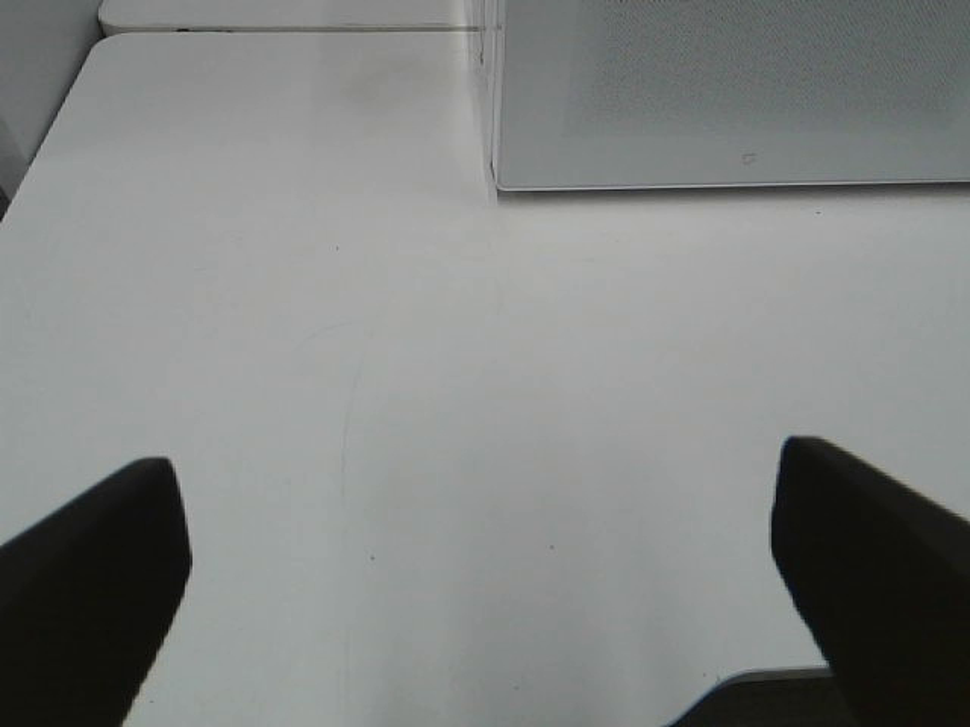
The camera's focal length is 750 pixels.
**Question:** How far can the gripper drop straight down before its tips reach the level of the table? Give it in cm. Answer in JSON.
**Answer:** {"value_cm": 25.1}

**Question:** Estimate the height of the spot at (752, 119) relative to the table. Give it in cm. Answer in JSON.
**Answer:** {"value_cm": 6.8}

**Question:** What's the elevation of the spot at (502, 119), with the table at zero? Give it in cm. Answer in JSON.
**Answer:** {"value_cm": 7.6}

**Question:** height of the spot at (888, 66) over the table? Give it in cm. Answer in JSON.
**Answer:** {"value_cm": 10.6}

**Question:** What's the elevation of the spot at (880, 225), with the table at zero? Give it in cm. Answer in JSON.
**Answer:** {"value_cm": 0.0}

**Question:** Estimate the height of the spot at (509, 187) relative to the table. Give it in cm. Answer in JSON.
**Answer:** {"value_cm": 1.9}

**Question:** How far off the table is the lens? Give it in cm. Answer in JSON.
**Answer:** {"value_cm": 36.5}

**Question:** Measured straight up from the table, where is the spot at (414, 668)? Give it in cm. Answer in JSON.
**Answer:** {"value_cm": 0.0}

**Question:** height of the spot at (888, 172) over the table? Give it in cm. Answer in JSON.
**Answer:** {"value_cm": 2.3}

